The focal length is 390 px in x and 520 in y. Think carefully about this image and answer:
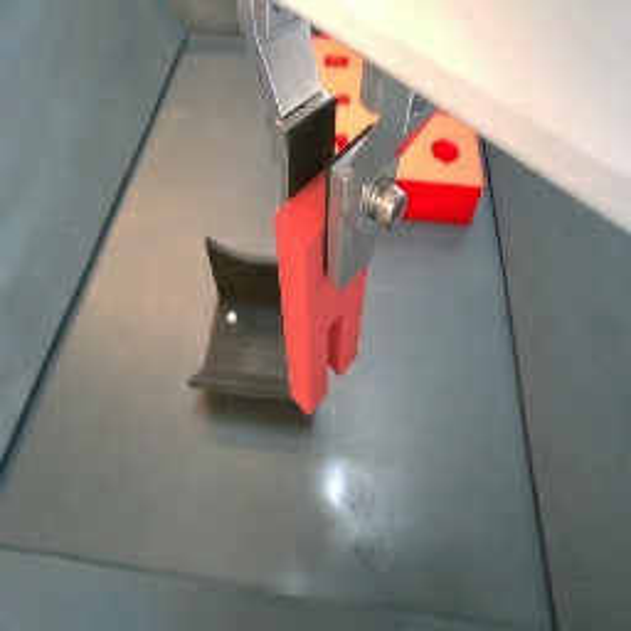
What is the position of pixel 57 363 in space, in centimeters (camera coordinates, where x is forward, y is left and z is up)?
(41.0, 26.9, -3.9)

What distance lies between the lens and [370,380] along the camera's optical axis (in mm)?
398

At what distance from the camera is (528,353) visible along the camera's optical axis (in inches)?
15.42

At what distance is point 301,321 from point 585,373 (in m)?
0.31

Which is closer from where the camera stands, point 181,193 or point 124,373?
point 124,373

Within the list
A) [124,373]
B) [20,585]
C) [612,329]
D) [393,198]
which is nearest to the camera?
[393,198]

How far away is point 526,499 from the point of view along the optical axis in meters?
0.35

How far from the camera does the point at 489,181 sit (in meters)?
0.52

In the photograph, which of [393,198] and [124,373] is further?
[124,373]

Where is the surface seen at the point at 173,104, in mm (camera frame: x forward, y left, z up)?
(595, 210, 246)

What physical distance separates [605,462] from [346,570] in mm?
223

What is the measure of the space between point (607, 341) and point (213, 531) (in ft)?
1.22

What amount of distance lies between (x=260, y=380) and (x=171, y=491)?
0.365 feet

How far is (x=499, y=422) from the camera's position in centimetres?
37.8

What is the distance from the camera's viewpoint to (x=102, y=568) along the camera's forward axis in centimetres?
31.7

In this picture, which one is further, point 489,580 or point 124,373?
point 124,373

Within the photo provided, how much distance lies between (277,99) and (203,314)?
333mm

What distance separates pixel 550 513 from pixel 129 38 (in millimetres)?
710

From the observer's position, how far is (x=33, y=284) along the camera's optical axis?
1.357ft

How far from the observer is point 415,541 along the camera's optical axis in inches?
13.16

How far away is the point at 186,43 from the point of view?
0.67 m

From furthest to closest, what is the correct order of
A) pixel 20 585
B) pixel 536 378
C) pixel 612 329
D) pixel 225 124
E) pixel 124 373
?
pixel 225 124
pixel 124 373
pixel 536 378
pixel 612 329
pixel 20 585

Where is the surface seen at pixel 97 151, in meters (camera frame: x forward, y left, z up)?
(0.503, 0.279, 0.162)
